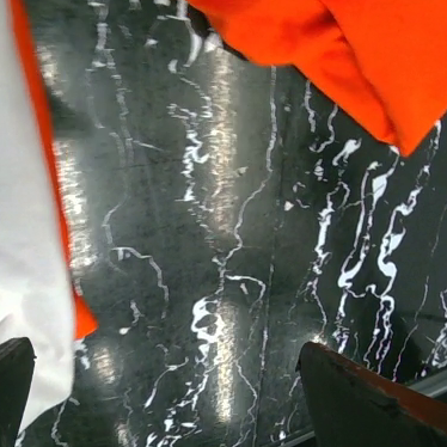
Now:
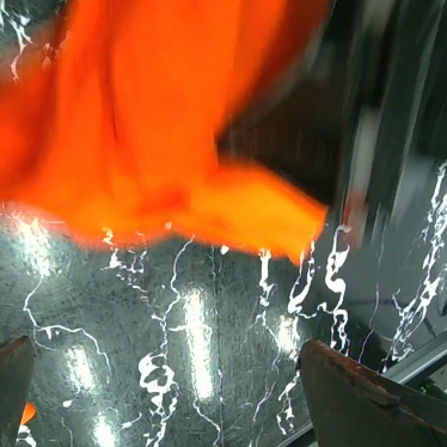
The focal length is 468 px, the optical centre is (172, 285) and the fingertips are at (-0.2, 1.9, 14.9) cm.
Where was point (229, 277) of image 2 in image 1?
[289, 234]
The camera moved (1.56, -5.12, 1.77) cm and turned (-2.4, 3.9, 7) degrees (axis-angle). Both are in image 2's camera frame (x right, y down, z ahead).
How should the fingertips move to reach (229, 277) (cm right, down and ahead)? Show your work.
Same point in image 1: (289, 234)
Lens distortion: small
With the camera's turn undone = (289, 234) rotated by (2.4, -3.9, -7) degrees = (248, 203)
Parallax in y = 203 − 277 = -74 px
Pixels from centre = 203 − 285 = -82 px
Depth = (focal length × move down − pixels from centre × move ahead) ÷ parallax = (468 × (-5.12) − (-82) × 1.77) ÷ (-74) = (-2396.16 − (-145.14)) ÷ (-74) = -2251.02 ÷ (-74) = 30.4 cm
Right of the camera = (x − centre x) × depth ÷ focal length = (229 − 172) × 30.4 ÷ 468 = 3.7 cm
Down from the camera = (y − centre y) × depth ÷ focal length = (277 − 285) × 30.4 ÷ 468 = -0.5 cm
Offset = (right, down, depth) − fingertips = (3.7, -0.5, 30.4) − (-0.2, 1.9, 14.9) = (3.9, -2.4, 15.5) cm
Between the fingers? no
